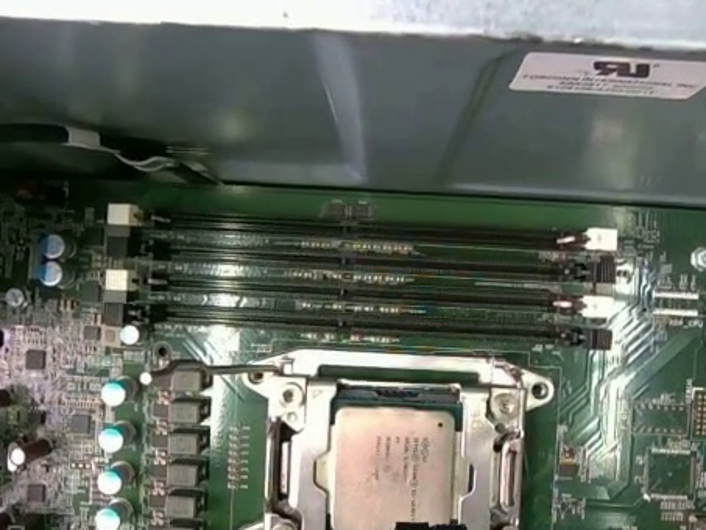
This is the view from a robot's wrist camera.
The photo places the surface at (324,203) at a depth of 21cm.
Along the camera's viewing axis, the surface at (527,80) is 10cm out.
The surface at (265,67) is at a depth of 11cm.
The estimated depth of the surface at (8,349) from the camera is 21cm.
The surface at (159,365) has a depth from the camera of 21cm.
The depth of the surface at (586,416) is 20cm.
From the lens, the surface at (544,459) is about 20cm away.
